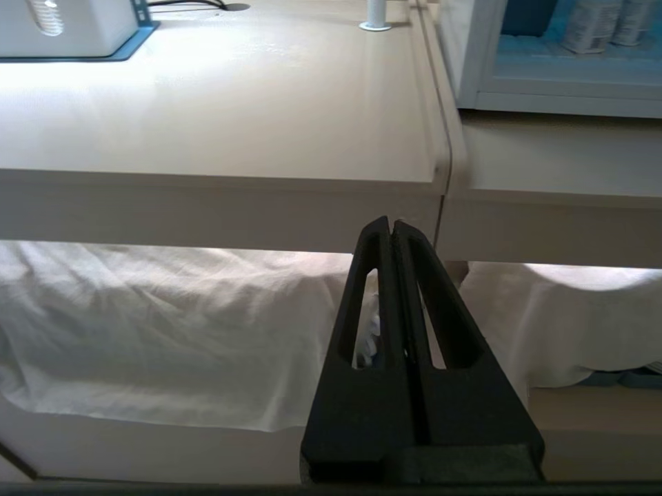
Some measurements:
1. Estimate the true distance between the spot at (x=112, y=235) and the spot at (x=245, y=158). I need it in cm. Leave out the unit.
17.8
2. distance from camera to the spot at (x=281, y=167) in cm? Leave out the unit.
45.1
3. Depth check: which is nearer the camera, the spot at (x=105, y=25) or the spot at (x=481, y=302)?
spot at (x=105, y=25)
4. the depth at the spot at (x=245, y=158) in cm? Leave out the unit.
46.5
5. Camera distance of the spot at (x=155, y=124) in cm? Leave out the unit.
52.4
